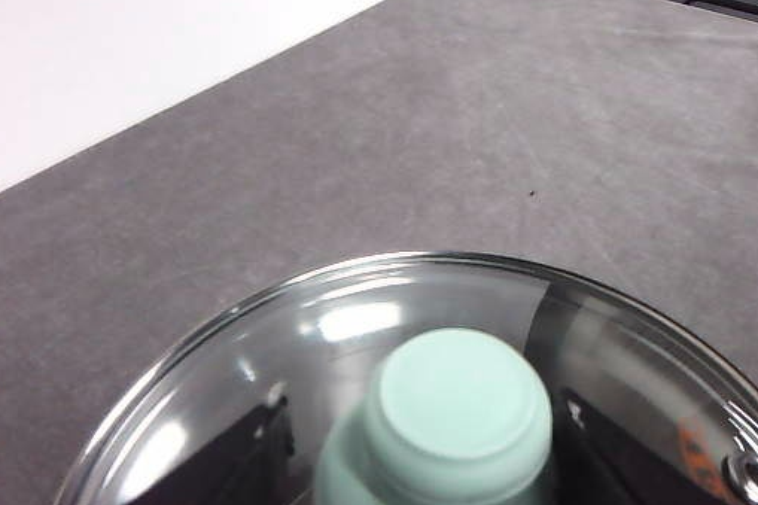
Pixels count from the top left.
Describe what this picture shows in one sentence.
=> A shiny, see-through round lid with a metal rim and a pale mint-green rounded object at its middle is seen close up over a mottled grey surface, with a white area in the upper left corner.
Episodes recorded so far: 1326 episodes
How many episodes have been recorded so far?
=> 1326 episodes have been recorded so far.
How far to the side of the end effector does the point near [309, 341] lie in centimetres? Reply in plain English.
=> It comes to 3.1 centimeters to the left.
What distance separates the point near [309, 341] from the camera in centimetres? Reply in plain English.
=> It's about 17.8 centimeters away.
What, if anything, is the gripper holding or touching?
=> It can't be told for sure, because no contact between gripper fingers and an object is clearly visible.
